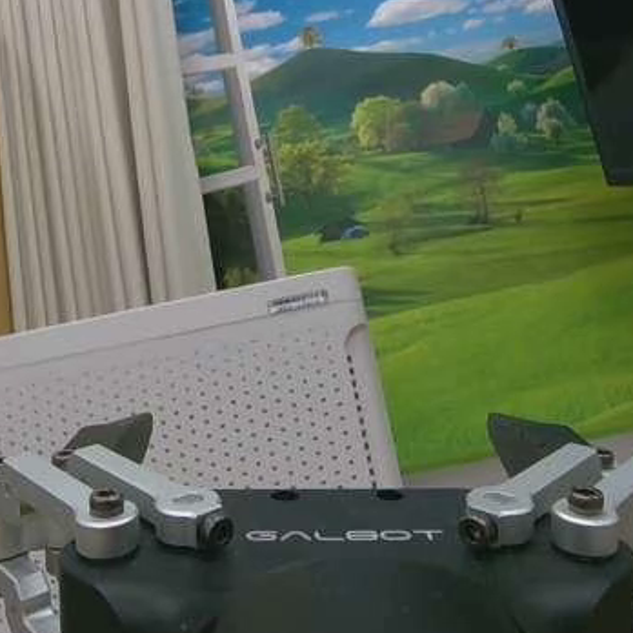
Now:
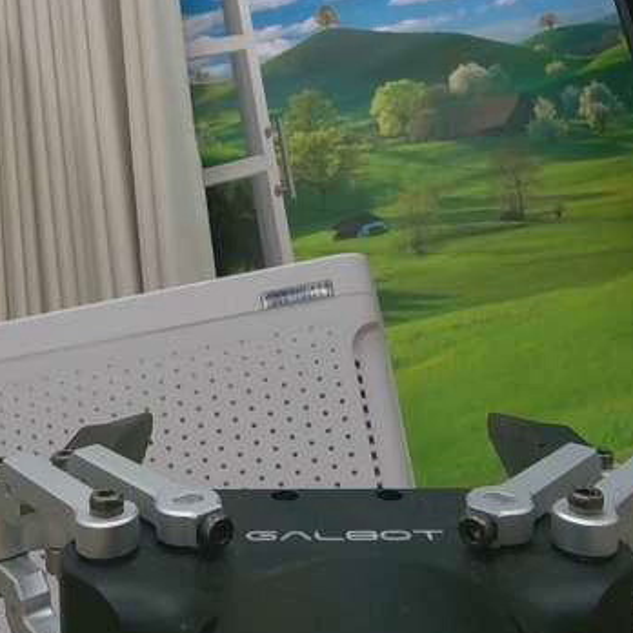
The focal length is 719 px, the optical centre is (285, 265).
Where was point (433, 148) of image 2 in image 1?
[407, 158]
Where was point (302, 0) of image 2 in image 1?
[287, 22]
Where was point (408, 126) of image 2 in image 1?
[384, 139]
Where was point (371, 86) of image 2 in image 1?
[352, 102]
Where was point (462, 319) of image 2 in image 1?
[434, 312]
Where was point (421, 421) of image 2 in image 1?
[398, 403]
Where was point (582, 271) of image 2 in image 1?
[539, 269]
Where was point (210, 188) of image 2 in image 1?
[206, 195]
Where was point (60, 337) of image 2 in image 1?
[97, 339]
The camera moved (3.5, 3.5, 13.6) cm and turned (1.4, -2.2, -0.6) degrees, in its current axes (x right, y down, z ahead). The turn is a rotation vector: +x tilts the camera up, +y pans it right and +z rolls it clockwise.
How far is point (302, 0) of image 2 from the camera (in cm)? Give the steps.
Match in image 1: (287, 22)
Lens distortion: small
With the camera's turn undone = (287, 22) rotated by (-1.4, 2.2, 0.6) degrees = (317, 41)
Shift in y = 41 - 0 = 41 px
Pixels from centre = 41 - 265 = -224 px
Depth = (focal length * move down - pixels from centre * move ahead) / shift = (719 * 3.5 - (-224) * 13.6) / 41 = (2516.5 - (-3046.4)) / 41 = 5562.9 / 41 = 135.7 cm
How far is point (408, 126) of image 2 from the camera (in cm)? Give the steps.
Match in image 1: (384, 139)
Lens distortion: small
With the camera's turn undone = (384, 139) rotated by (-1.4, 2.2, 0.6) degrees = (413, 158)
Shift in y = 158 - 126 = 32 px
Pixels from centre = 158 - 265 = -107 px
Depth = (focal length * move down - pixels from centre * move ahead) / shift = (719 * 3.5 - (-107) * 13.6) / 32 = (2516.5 - (-1455.2)) / 32 = 3971.7 / 32 = 124.1 cm
